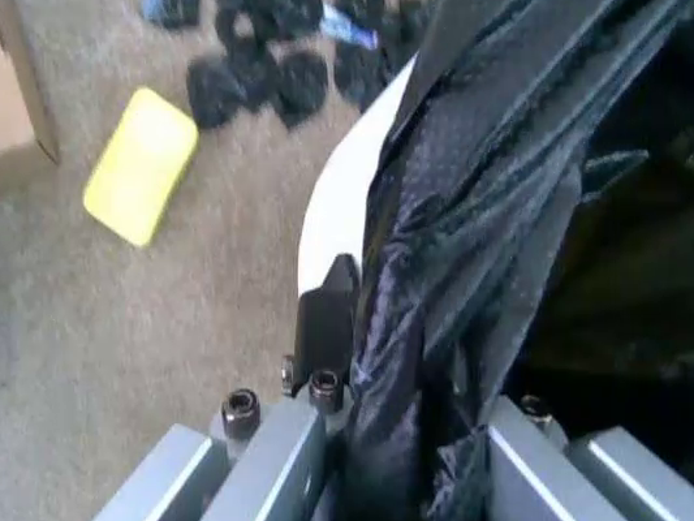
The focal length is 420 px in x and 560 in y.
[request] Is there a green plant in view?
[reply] No, there is no green plant in view.
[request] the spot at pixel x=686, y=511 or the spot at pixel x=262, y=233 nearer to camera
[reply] The spot at pixel x=686, y=511.
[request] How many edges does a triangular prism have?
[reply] Nine edges
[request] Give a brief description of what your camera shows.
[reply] Grey gripper fingers are at a dark, wrinkled plastic bag beside a curved white edge, with a yellow rectangular object and several dark bundles on a brownish floor.
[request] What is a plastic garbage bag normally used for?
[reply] It is used for collecting and disposing of trash.
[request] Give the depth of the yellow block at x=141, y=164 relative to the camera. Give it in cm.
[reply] 40.9 centimeters.
